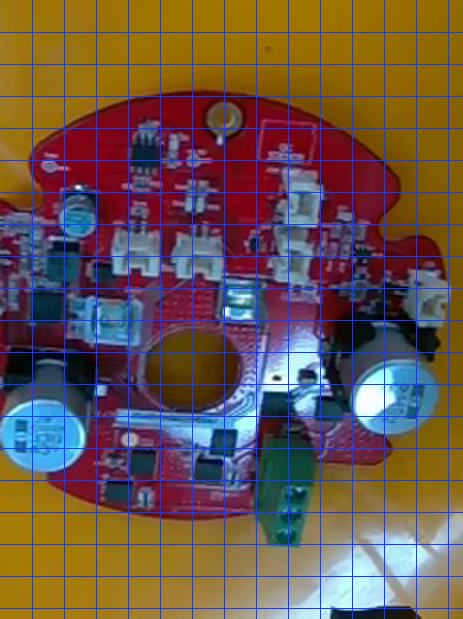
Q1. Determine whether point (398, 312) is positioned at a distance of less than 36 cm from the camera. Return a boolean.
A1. true

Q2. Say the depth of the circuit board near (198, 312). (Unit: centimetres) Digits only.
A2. 15.5

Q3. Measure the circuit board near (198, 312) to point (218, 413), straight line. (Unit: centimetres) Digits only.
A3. 2.3

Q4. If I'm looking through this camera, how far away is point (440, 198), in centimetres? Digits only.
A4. 16.4

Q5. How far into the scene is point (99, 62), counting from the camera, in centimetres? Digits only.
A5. 14.8

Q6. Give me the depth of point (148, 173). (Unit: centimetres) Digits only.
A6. 14.2

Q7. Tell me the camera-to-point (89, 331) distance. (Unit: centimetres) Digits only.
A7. 15.5

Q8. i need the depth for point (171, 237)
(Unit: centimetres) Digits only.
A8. 14.8

